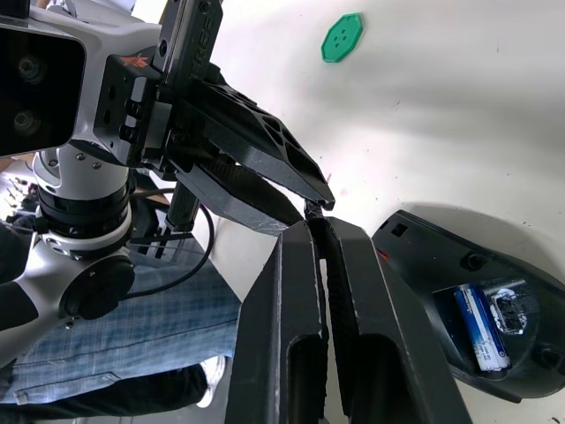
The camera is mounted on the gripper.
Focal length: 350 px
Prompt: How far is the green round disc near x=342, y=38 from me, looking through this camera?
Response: 0.297 m.

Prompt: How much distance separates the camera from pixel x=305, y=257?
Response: 0.073 m.

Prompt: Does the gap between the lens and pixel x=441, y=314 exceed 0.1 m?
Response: Yes.

